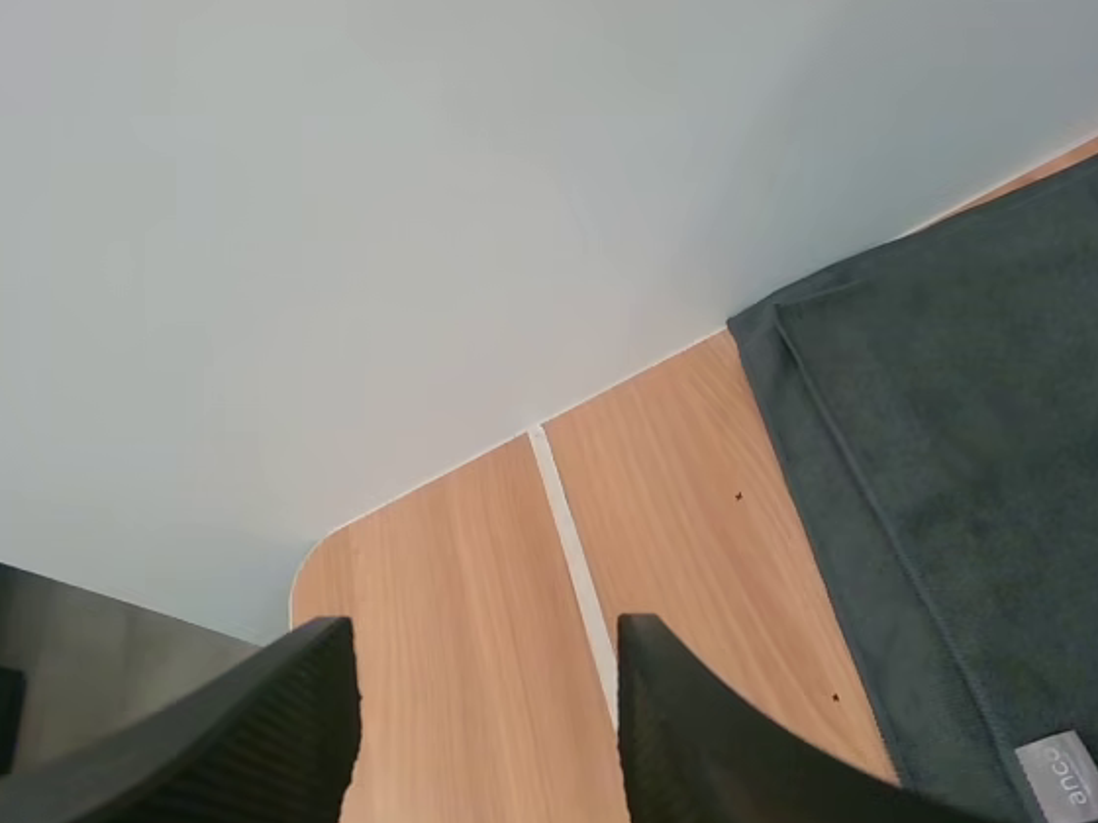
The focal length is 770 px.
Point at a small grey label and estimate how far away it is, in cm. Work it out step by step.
Location: (1073, 794)
Edges: (1035, 796), (1097, 768)
Size in pixels = √((1097 - 1035)² + (796 - 768)²) = 68 px
Physical size ≈ 2.7 cm
Depth = focal length × physical size / size in pixels = 770 × 2.7 / 68 = 30.6 cm
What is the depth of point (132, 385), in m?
0.41
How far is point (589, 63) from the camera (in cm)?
32.6
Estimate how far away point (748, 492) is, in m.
0.43
